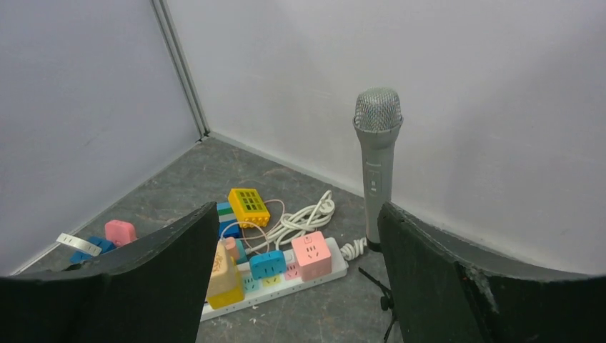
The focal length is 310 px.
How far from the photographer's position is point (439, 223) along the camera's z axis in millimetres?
697

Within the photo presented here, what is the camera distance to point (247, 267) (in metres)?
0.574

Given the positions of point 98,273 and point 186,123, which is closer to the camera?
point 98,273

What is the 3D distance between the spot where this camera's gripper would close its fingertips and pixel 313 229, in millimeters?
530

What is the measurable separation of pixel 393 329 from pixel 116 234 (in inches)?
22.62

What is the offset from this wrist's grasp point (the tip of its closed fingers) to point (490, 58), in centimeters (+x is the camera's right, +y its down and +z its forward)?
(28.4, -18.7, 30.9)

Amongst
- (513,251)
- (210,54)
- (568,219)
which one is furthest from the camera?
(210,54)

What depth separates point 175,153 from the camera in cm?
101.0

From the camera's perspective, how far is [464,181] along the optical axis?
0.600 metres

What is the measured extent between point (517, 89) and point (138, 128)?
0.896 metres

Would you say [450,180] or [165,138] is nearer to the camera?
[450,180]

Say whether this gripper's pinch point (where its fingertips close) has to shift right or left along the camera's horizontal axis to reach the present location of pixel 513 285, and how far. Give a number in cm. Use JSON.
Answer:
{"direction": "right", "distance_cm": 4.0}

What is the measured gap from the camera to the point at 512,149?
0.513m

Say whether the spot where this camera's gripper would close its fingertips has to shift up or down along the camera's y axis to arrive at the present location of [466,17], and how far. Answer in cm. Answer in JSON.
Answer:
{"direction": "up", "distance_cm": 24.2}

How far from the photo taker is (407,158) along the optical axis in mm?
646

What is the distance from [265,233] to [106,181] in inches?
19.74

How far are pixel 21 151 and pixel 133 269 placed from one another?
0.842 metres

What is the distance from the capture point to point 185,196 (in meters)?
0.811

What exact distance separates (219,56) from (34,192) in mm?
551

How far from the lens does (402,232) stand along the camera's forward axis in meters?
0.113

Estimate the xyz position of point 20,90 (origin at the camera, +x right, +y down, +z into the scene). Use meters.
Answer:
(-0.590, -0.173, 0.643)

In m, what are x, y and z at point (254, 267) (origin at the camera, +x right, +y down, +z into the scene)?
(-0.084, 0.169, 0.547)

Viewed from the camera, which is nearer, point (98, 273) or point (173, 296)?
point (98, 273)

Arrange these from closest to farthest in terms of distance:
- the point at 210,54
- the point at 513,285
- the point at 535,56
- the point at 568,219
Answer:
the point at 513,285 → the point at 535,56 → the point at 568,219 → the point at 210,54

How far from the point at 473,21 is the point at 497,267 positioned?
48.8 centimetres

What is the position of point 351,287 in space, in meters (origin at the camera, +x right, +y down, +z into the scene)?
(0.094, 0.218, 0.585)

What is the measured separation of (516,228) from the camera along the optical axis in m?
0.592
